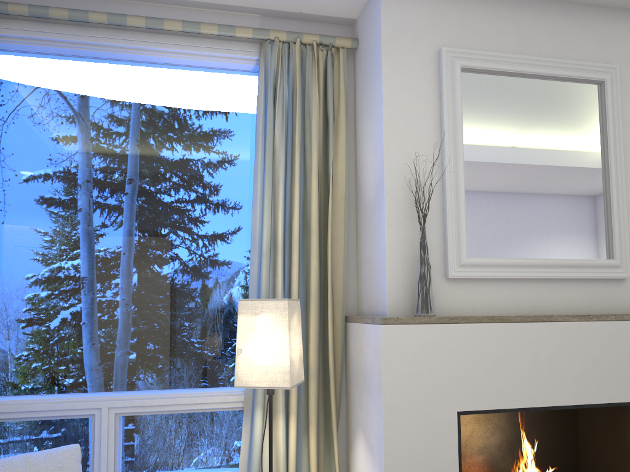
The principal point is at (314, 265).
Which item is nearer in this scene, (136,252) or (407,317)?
(407,317)

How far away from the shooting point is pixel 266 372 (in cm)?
193

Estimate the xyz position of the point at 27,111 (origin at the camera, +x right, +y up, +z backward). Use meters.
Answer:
(-1.22, 0.65, -2.31)

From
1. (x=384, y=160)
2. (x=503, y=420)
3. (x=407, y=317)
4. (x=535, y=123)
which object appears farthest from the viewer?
(x=503, y=420)

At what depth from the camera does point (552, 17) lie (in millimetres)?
2370

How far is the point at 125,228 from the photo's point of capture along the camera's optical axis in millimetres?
2355

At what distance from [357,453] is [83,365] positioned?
1.20 meters

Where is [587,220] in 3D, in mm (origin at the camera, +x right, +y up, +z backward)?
(1160, 191, -2317)

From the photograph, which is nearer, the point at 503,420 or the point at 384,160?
the point at 384,160

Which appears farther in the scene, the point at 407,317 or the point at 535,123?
the point at 535,123

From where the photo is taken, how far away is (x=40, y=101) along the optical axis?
7.61 ft

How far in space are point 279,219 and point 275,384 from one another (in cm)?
74

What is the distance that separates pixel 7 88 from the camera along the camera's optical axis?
2295mm

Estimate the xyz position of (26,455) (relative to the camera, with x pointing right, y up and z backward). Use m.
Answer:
(-0.93, -0.61, -1.76)

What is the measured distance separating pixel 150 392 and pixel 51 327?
0.49 m

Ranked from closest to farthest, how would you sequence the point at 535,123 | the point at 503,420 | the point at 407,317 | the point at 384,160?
the point at 407,317
the point at 384,160
the point at 535,123
the point at 503,420

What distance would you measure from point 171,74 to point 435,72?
3.81 feet

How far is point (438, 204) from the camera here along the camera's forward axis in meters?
2.18

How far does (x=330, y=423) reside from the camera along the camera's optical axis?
237 cm

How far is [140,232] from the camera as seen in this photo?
2.37m

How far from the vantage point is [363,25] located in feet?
7.91

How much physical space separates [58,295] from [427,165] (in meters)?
1.61

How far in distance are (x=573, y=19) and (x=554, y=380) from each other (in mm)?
1567
